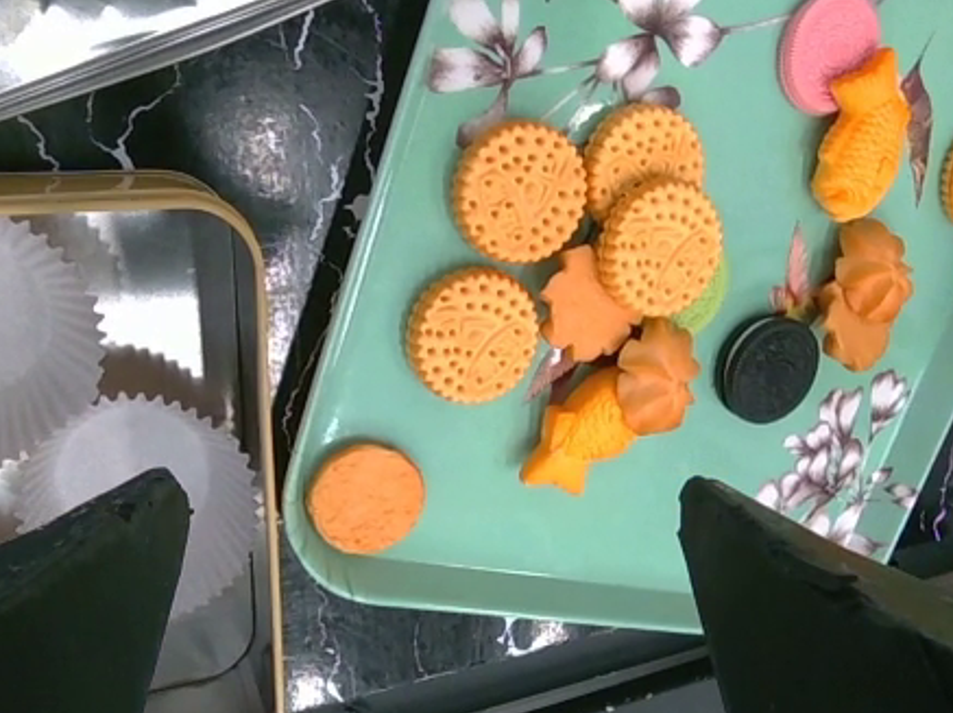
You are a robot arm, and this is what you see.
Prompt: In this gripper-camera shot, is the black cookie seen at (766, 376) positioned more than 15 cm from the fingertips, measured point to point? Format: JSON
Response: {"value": true}

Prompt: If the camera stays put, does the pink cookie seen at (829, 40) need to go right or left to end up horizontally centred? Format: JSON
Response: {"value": "left"}

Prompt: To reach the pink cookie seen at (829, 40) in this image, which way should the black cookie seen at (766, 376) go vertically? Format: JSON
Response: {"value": "up"}

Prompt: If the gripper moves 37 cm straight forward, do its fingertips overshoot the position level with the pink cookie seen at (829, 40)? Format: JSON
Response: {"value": true}

